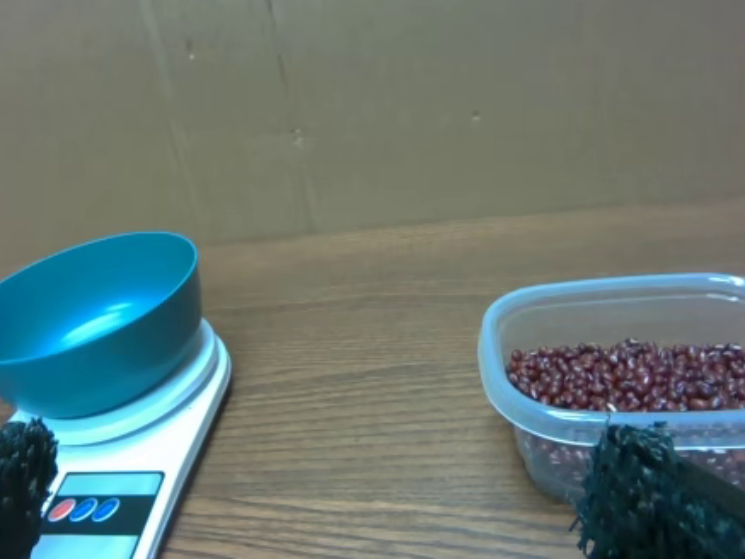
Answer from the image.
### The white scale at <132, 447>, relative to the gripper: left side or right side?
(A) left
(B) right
A

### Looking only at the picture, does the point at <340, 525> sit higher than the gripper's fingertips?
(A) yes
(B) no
B

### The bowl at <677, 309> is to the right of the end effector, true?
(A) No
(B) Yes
B

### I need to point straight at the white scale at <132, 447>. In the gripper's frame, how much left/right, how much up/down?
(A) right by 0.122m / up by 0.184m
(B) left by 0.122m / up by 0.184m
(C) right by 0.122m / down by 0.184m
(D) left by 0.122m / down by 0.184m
D

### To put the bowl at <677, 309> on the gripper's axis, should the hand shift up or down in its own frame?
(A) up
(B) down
B

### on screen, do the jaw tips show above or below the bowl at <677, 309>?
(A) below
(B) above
A

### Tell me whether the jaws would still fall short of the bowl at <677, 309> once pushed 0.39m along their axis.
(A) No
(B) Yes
A

